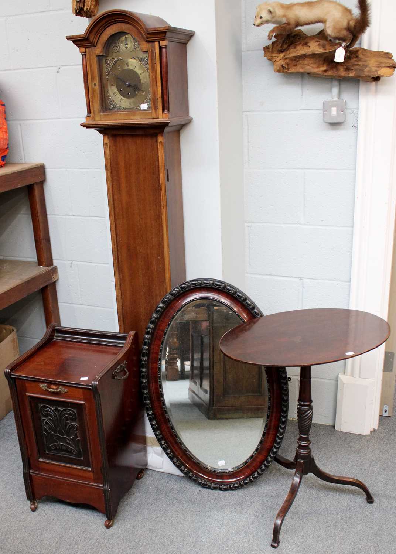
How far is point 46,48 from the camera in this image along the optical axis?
92.8 inches

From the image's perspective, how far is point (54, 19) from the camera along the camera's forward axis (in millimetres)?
2303

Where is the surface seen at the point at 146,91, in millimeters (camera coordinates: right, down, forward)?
(-167, -605, 1793)

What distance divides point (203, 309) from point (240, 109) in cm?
80

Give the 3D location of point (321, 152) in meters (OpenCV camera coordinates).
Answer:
(0.47, -0.47, 2.10)

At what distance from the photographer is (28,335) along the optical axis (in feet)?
9.36

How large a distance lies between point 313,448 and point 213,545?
64cm

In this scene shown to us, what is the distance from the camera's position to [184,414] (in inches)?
82.7

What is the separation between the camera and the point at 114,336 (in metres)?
2.07

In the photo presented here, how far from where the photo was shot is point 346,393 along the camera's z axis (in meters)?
2.31

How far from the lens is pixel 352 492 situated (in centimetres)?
203

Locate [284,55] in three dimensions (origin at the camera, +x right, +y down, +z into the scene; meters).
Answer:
(0.31, -0.79, 1.97)

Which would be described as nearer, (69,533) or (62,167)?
(69,533)

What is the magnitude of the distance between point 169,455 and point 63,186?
1.28 metres

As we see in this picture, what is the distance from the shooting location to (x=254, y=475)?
2027 mm

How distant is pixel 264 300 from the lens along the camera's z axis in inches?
93.5

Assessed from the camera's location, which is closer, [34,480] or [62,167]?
[34,480]

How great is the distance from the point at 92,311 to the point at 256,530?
1.26 m

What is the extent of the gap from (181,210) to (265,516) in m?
1.15

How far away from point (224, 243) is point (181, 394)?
23.6 inches
